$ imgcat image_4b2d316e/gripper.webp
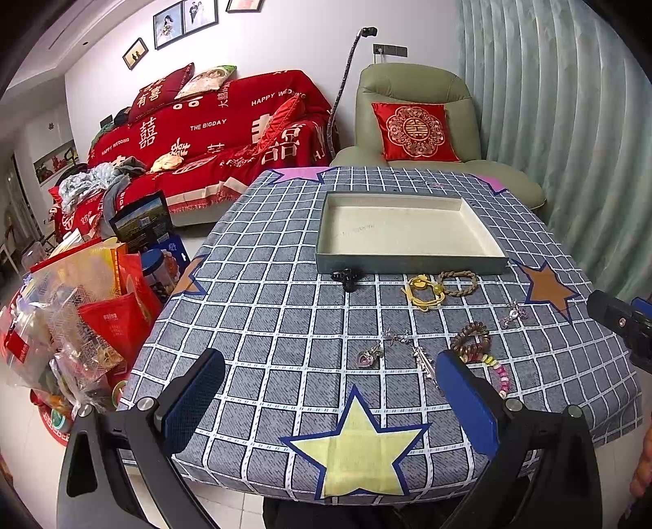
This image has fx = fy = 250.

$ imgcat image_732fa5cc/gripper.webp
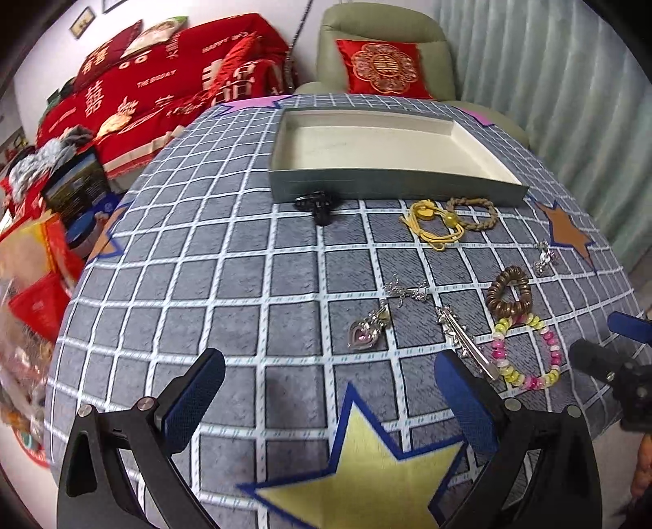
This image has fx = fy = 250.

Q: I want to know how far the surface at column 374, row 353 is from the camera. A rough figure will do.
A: 6 inches
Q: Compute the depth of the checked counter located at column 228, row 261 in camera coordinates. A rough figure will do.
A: 7 inches
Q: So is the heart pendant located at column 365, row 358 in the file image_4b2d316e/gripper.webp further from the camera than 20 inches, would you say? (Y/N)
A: N
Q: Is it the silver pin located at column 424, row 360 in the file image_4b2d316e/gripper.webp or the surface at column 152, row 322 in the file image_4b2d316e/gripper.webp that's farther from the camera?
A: the surface at column 152, row 322 in the file image_4b2d316e/gripper.webp
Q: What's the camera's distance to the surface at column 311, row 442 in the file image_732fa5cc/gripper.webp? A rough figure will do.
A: 4 inches
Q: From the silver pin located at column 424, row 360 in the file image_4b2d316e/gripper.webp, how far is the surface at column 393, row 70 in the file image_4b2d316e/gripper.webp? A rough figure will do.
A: 63 inches
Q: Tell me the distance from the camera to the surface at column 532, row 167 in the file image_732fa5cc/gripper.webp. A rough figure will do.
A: 13 inches
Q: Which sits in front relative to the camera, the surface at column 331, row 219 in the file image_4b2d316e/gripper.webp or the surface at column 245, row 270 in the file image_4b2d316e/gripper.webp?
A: the surface at column 245, row 270 in the file image_4b2d316e/gripper.webp
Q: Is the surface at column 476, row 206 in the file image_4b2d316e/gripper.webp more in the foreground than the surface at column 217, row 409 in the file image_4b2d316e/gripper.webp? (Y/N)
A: N
